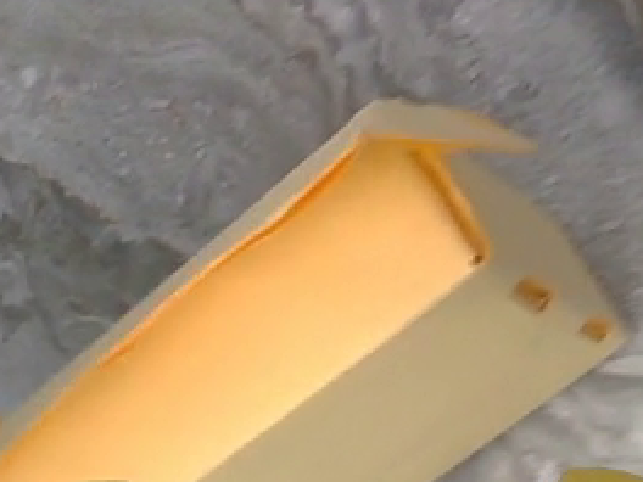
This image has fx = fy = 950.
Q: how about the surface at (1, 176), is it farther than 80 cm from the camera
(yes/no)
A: No
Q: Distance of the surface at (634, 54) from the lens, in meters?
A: Around 0.275 m
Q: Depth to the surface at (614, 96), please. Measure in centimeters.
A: Around 27.5 cm
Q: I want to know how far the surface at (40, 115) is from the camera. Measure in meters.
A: Around 0.413 m
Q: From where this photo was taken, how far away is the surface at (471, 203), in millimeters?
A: Around 180 mm
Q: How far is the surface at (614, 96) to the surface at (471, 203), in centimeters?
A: Around 11.7 cm
